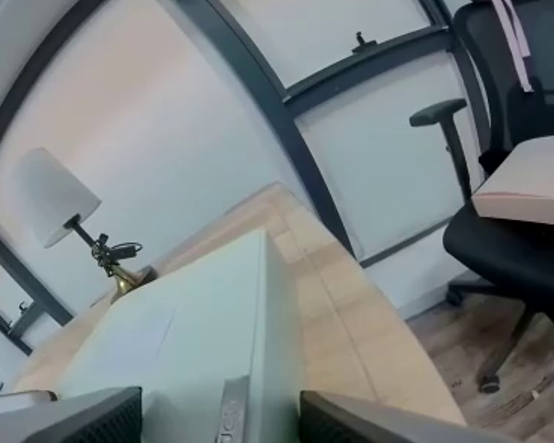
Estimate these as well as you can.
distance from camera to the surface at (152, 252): 94.8 cm
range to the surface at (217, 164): 87.8 cm
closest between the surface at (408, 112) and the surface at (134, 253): the surface at (134, 253)
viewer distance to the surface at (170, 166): 85.1 cm
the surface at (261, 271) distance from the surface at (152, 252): 100.7 cm
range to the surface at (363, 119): 89.1 cm
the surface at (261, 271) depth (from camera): 11.8 cm
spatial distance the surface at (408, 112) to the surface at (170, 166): 96.5 cm
